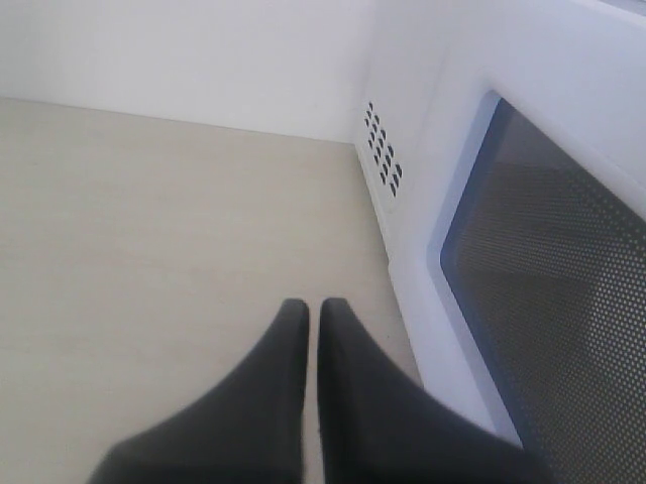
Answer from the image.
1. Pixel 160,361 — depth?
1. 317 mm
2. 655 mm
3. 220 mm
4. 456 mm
1
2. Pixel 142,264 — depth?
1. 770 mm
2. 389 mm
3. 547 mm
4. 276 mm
2
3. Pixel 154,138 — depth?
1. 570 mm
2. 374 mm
1
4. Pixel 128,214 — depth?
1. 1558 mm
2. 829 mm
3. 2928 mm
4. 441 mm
4
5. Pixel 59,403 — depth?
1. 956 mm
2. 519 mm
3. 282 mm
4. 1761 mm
3
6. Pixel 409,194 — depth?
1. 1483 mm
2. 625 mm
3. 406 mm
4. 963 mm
3
